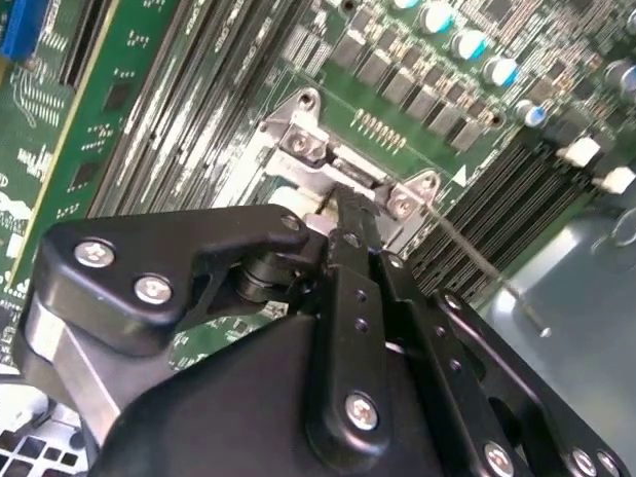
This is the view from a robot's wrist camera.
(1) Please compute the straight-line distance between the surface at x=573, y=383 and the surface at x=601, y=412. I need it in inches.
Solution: ~0.5 inches.
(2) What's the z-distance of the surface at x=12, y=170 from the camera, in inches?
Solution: ~6.0 inches.
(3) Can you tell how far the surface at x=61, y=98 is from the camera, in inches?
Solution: ~5.5 inches.
